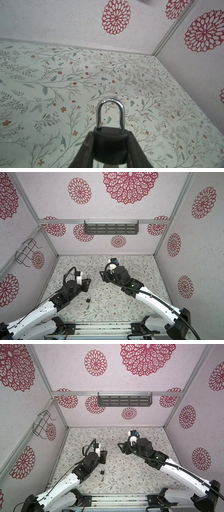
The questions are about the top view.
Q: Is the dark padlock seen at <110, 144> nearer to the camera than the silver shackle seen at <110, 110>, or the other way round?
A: Should be the dark padlock.
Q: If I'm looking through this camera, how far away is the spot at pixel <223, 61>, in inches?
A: Somewhere near 20.0 in.
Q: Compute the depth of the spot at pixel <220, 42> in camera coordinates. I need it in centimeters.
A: The depth is 50.8 cm.
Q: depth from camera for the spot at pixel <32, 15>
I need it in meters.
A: I'd say 0.387 m.
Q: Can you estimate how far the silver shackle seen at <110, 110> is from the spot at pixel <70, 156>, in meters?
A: Just about 0.168 m.
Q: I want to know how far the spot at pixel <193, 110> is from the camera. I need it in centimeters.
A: The camera is 52.2 cm from the spot at pixel <193, 110>.
